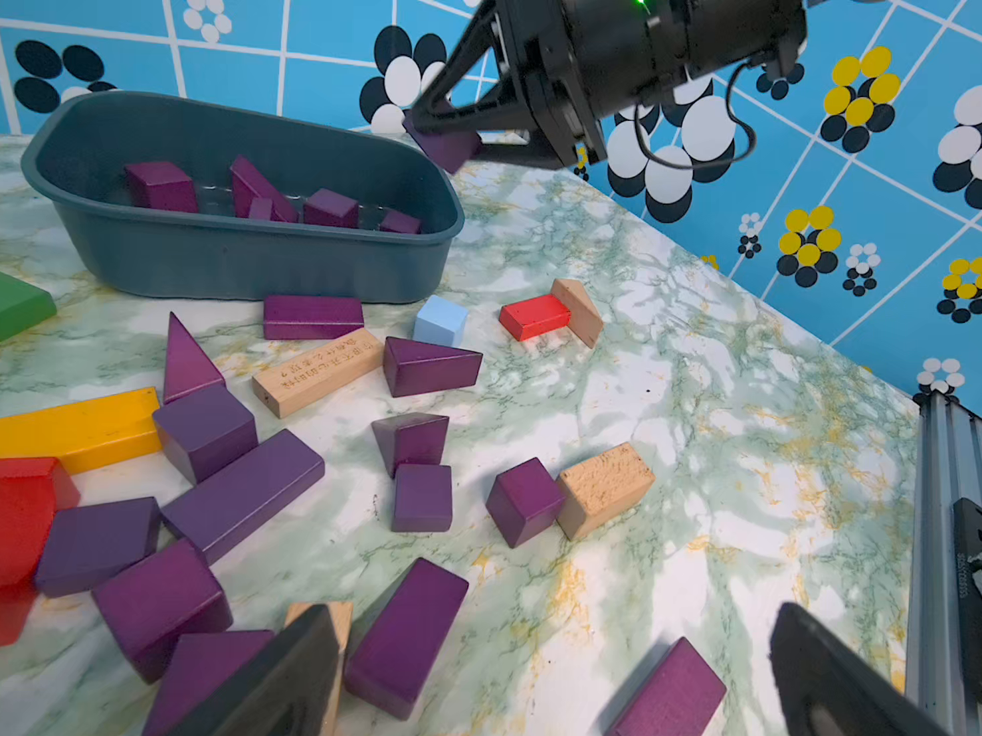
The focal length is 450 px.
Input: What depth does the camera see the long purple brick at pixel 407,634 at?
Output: I'd estimate 18.8 cm.
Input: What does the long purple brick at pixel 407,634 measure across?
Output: About 2.9 cm across.
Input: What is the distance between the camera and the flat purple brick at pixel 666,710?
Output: I'd say 20.3 cm.
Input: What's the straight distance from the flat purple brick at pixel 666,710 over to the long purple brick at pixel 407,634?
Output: Roughly 12.1 cm.
